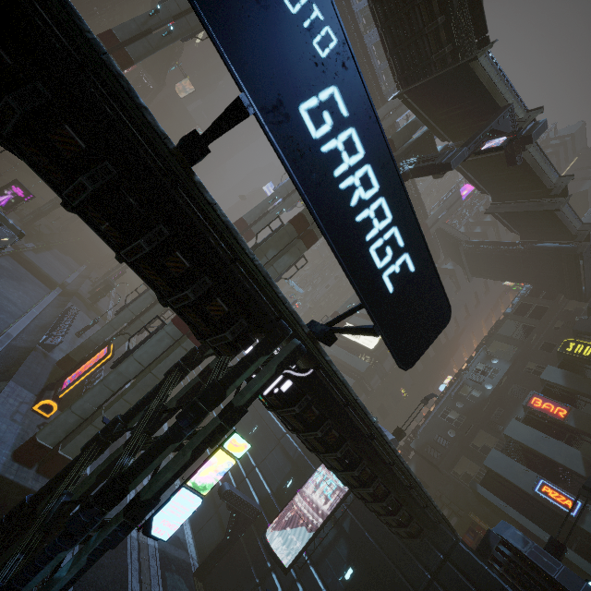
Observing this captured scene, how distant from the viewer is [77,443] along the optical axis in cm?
1473

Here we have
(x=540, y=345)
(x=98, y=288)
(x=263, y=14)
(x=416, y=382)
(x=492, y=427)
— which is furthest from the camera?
(x=98, y=288)

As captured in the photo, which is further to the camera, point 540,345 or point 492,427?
point 540,345

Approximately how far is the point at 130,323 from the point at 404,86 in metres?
25.9

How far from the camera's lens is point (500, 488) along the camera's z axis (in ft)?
70.2

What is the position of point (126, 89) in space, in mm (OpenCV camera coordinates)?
(-2556, -3113, 4457)

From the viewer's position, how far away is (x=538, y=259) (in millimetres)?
29984

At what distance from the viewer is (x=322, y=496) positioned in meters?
17.6

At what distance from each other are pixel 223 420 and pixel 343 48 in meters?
8.28

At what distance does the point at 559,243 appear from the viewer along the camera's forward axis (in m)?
28.3

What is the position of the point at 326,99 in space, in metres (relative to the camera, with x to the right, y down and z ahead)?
(0.48, -3.03, 4.56)

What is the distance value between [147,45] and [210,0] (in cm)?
2538

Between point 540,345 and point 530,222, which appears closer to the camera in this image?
point 530,222

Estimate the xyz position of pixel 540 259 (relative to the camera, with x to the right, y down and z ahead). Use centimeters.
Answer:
(2471, -368, 2978)

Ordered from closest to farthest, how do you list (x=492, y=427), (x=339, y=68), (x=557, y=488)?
(x=339, y=68), (x=557, y=488), (x=492, y=427)

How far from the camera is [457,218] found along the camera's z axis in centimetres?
5319

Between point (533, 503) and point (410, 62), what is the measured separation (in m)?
28.9

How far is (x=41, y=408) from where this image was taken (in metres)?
17.2

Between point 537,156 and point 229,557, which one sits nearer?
point 229,557

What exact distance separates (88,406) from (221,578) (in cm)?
1288

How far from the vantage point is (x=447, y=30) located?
15211 millimetres

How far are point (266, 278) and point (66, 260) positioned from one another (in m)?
67.5

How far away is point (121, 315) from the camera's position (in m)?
24.2
